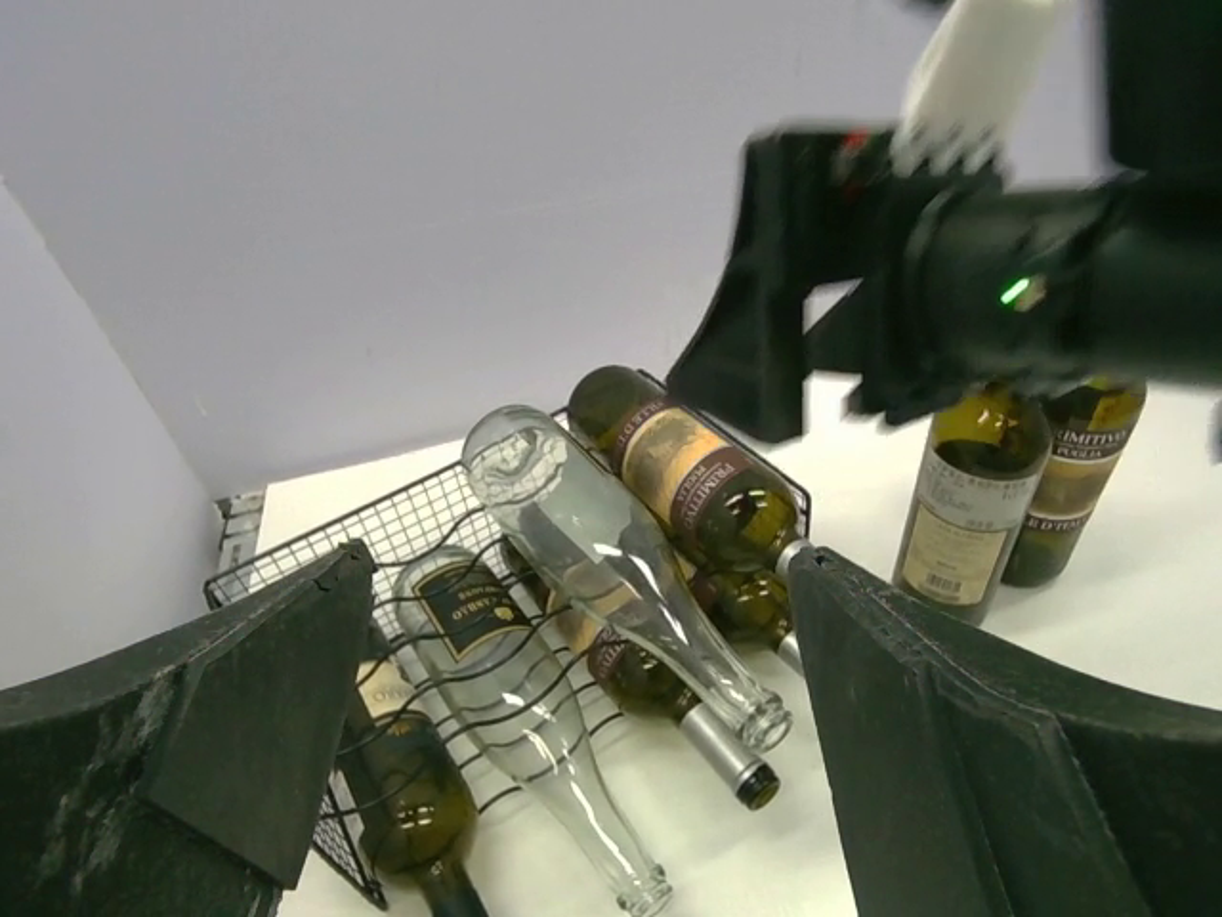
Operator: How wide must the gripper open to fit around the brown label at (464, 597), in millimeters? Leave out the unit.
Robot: 57
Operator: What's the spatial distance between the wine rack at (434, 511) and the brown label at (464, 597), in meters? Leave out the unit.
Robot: 0.216
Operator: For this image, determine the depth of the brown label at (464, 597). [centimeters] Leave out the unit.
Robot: 54.6
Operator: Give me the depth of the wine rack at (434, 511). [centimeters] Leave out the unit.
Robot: 74.4
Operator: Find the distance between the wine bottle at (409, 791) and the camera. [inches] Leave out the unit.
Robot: 18.0
